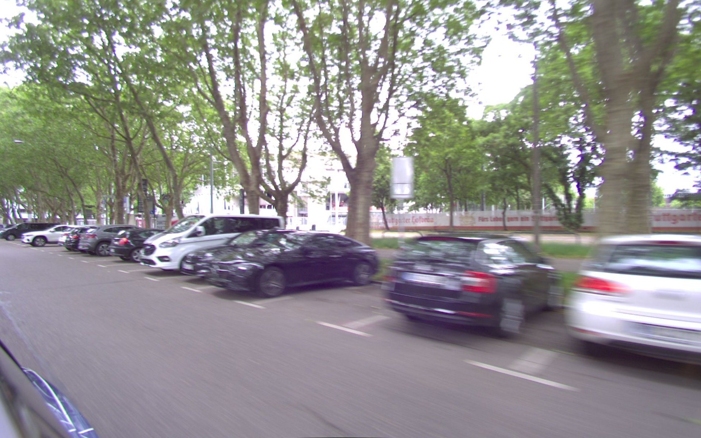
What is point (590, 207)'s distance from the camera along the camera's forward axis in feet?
110

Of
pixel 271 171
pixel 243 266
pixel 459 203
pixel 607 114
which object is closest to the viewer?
pixel 243 266

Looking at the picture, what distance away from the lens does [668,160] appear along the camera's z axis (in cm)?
3370

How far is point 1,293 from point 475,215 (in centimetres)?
4000

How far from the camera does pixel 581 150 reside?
30.9m

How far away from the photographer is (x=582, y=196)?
31.4 meters

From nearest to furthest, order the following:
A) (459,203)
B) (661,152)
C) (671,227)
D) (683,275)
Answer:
(683,275) → (671,227) → (661,152) → (459,203)

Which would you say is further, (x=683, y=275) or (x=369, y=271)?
(x=369, y=271)

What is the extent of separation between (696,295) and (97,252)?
2133 centimetres

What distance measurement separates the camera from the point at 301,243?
1025 centimetres

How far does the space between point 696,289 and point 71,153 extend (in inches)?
1831

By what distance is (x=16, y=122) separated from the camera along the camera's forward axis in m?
33.3

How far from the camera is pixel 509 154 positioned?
132 feet

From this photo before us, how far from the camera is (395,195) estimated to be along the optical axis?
11001mm

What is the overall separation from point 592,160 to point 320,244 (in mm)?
31846

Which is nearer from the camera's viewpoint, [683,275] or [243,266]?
[683,275]

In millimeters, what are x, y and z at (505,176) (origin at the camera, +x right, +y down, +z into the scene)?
(17207, -4288, 38994)

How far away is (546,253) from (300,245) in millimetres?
6071

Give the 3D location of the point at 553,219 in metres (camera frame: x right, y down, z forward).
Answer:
(20.47, 0.20, 35.73)

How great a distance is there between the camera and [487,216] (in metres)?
40.1

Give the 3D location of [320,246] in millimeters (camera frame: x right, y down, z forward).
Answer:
(-717, 788, 10405)

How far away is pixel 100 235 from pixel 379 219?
119 feet

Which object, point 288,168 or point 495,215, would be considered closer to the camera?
point 288,168
